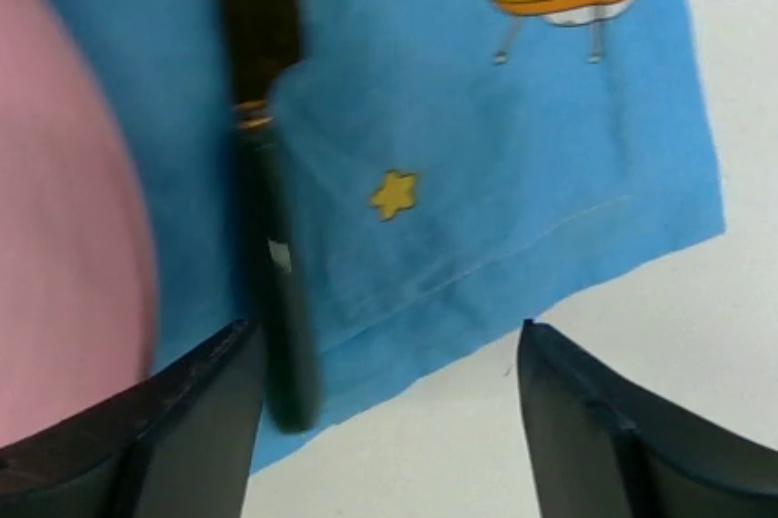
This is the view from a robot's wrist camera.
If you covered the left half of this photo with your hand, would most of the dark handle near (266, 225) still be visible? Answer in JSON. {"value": "no"}
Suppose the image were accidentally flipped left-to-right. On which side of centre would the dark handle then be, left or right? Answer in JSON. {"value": "right"}
